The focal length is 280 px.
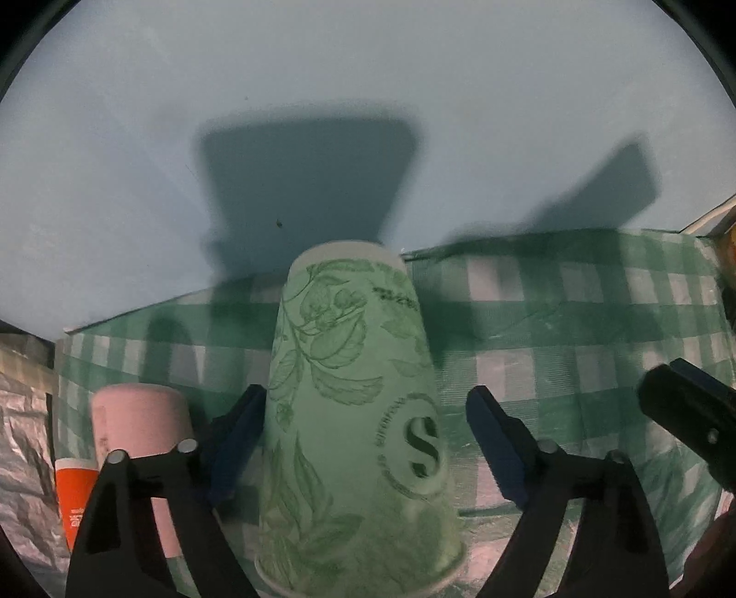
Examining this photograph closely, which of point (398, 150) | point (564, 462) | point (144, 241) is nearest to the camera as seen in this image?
point (564, 462)

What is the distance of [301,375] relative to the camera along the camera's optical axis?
0.247ft

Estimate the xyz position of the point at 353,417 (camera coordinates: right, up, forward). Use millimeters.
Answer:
(-3, -27, 69)

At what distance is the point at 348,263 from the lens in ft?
0.309

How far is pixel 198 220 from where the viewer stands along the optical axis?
0.115 meters

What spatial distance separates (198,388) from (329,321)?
0.406 feet

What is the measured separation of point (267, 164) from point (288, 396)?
0.084 meters

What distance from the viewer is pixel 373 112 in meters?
0.078

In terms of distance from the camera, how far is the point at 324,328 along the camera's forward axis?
0.082 m

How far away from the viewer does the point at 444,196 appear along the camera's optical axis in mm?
123

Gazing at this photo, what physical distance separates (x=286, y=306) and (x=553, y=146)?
0.128 m

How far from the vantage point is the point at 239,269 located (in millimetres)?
163

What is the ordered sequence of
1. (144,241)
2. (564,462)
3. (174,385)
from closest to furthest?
(564,462) < (144,241) < (174,385)

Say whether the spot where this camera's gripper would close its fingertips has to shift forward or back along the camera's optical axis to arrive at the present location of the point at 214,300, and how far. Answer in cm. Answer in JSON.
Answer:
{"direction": "forward", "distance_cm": 3.7}

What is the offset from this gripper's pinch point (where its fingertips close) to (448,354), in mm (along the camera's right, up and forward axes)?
(43, 12, 10)

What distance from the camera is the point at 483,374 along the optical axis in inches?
5.30

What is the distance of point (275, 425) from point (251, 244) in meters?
0.103

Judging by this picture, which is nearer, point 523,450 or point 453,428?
point 523,450

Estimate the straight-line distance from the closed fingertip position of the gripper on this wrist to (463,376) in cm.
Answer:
5.0

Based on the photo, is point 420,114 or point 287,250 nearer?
point 420,114

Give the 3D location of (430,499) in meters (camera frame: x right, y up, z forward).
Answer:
(0.018, -0.052, 0.064)

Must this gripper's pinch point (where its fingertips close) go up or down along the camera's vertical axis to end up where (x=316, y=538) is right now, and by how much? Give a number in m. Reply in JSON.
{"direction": "down", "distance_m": 0.021}

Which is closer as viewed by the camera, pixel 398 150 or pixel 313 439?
pixel 313 439

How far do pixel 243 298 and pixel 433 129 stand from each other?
0.141m

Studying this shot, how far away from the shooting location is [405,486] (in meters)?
0.063

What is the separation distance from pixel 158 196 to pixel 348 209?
3.55 inches

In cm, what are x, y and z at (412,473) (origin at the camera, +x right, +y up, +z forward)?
(1.3, -4.4, 6.6)
